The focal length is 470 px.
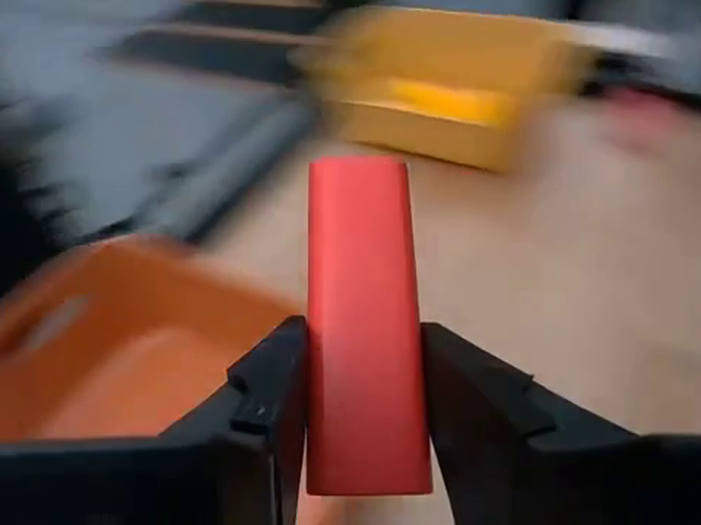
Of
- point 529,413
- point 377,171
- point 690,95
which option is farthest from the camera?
point 690,95

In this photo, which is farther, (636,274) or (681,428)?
(636,274)

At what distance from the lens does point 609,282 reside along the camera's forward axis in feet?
1.080

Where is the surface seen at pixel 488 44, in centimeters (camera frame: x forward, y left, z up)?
(45.7, -13.0, 20.8)

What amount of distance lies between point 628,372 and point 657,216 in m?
0.148

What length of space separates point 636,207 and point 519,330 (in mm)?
158

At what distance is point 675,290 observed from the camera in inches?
12.58

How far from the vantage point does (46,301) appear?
26.4cm

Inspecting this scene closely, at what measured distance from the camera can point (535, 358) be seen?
0.963 ft

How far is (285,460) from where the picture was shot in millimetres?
73

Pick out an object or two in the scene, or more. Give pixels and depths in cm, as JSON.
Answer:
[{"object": "red block", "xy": [362, 321], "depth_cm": 9.8}]

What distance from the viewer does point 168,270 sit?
27.8 centimetres

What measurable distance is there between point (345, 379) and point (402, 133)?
1.184 ft

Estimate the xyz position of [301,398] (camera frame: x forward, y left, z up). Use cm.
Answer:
(8.8, 0.9, -2.6)

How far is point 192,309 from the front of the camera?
0.291 metres

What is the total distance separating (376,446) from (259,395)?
1.19 inches

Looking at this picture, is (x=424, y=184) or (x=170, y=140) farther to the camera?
(x=170, y=140)

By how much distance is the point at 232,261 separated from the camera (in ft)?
1.205
